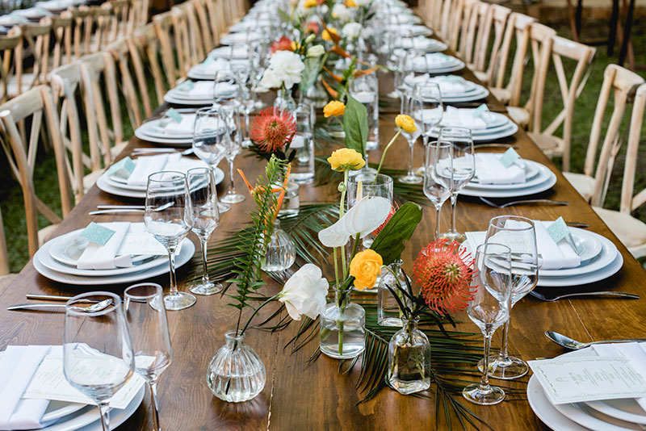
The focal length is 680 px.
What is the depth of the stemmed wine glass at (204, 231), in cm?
125.8
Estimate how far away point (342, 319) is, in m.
1.083
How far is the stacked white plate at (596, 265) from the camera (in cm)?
134.7
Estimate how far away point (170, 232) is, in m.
1.221
